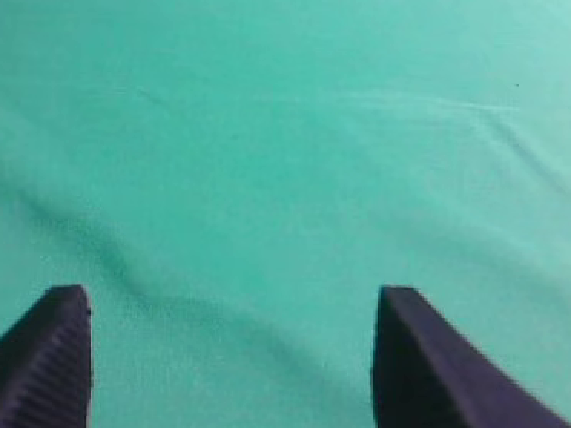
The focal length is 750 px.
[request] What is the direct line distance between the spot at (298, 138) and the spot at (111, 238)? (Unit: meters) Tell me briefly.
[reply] Straight line: 0.094 meters.
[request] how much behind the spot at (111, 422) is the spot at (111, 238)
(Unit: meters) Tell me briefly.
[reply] By about 0.047 meters.
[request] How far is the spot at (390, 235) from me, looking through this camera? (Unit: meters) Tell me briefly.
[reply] It's 0.285 meters away.
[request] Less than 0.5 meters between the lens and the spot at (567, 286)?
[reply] yes
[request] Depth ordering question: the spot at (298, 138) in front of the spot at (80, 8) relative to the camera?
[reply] yes
